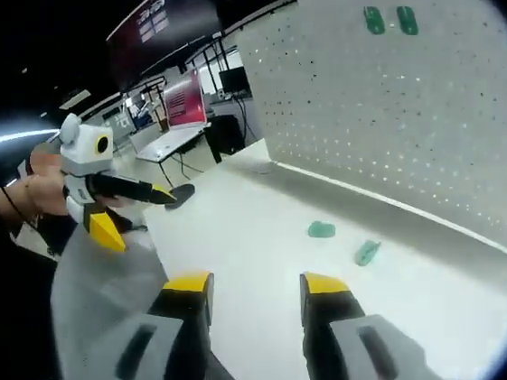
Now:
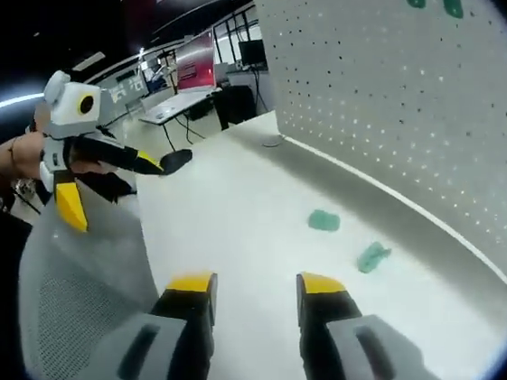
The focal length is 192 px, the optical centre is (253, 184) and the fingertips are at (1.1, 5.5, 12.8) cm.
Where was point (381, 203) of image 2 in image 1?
[370, 207]
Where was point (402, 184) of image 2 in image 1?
[385, 188]
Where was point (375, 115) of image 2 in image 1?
[353, 133]
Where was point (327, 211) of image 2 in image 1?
[323, 222]
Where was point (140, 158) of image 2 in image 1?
[155, 190]
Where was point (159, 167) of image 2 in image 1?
[173, 197]
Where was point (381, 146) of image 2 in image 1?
[362, 159]
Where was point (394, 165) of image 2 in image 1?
[375, 173]
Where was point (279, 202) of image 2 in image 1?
[280, 220]
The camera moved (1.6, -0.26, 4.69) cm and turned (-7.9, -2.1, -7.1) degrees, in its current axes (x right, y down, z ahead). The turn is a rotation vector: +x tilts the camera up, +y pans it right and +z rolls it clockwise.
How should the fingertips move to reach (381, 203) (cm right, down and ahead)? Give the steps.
Same point in image 1: (370, 207)
Lens distortion: too large to triangulate
Estimated depth: about 25.6 cm
Right of the camera: about 20.5 cm
Down from the camera: about 3.0 cm
Offset = (right, down, depth) - fingertips = (20.5, 3.0, 25.6) - (1.1, 5.5, 12.8) = (19.4, -2.5, 12.8) cm
Between the fingers? no
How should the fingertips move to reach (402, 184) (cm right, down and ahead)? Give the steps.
Same point in image 1: (385, 188)
Lens distortion: too large to triangulate
Estimated depth: about 23.6 cm
Right of the camera: about 23.6 cm
Down from the camera: about 0.0 cm
Offset = (right, down, depth) - fingertips = (23.6, 0.0, 23.6) - (1.1, 5.5, 12.8) = (22.5, -5.5, 10.8) cm
Between the fingers? no
